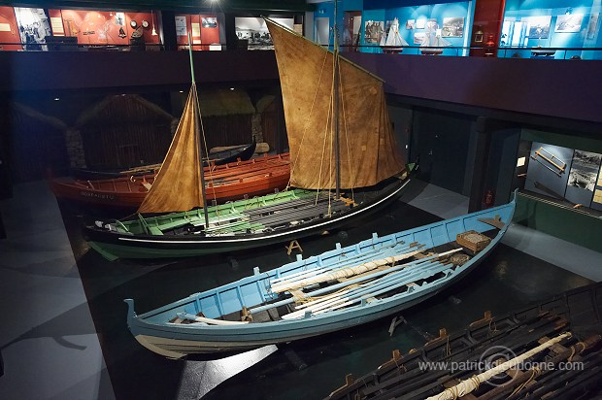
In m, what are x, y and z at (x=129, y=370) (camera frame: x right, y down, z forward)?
(-2.92, 2.90, 7.30)

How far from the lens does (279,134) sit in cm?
1984

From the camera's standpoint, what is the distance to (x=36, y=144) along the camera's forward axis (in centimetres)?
1595

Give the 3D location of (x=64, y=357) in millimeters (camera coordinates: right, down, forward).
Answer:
(-4170, 2783, 7562)

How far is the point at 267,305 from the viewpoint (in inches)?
293

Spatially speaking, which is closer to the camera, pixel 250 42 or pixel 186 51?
pixel 186 51

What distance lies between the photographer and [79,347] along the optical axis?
7.84 m

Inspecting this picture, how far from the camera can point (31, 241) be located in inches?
460

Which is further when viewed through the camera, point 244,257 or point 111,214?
point 111,214

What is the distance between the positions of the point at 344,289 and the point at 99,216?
880 centimetres

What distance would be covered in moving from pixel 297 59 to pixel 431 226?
548cm

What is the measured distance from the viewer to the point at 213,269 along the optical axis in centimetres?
1057

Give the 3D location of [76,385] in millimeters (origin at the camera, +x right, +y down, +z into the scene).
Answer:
(-3627, 3000, 6918)

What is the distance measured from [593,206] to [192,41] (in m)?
15.6

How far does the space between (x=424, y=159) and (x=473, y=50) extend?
436 centimetres

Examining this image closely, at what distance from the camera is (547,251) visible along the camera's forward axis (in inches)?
441

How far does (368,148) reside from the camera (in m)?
12.8

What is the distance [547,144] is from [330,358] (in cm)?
884

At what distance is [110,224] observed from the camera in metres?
10.5

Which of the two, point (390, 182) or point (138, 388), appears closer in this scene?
point (138, 388)

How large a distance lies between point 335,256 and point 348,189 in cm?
477

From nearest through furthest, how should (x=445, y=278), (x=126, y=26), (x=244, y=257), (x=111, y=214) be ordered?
(x=445, y=278) < (x=244, y=257) < (x=111, y=214) < (x=126, y=26)

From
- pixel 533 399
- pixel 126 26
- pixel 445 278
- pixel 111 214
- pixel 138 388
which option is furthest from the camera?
pixel 126 26
